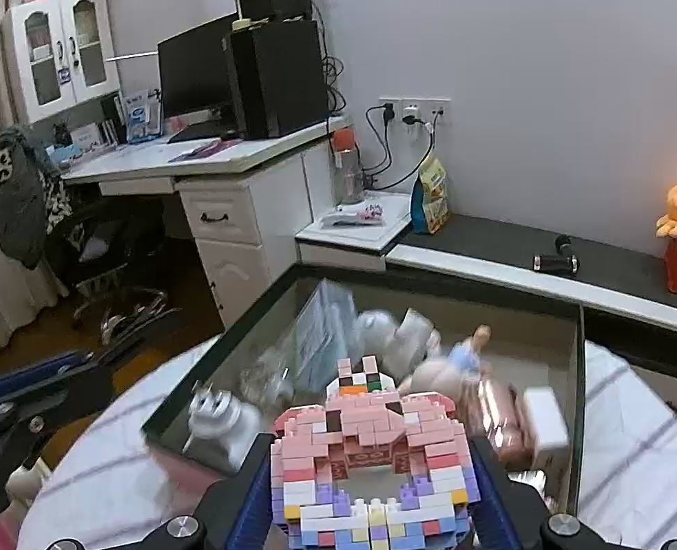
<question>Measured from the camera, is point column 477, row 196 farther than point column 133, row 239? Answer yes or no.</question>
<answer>No</answer>
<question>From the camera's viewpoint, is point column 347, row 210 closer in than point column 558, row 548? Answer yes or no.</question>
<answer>No</answer>
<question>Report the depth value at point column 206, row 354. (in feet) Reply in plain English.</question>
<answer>In camera coordinates, point column 206, row 354 has a depth of 1.1 feet.</answer>
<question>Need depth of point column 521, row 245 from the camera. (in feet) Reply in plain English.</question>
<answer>Measured from the camera, point column 521, row 245 is 3.8 feet away.</answer>
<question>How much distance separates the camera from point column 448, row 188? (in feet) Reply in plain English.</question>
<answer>From the lens, point column 448, row 188 is about 4.5 feet away.</answer>
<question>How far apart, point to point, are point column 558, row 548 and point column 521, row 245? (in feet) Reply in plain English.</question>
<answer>The straight-line distance between point column 558, row 548 and point column 521, row 245 is 4.0 feet.</answer>
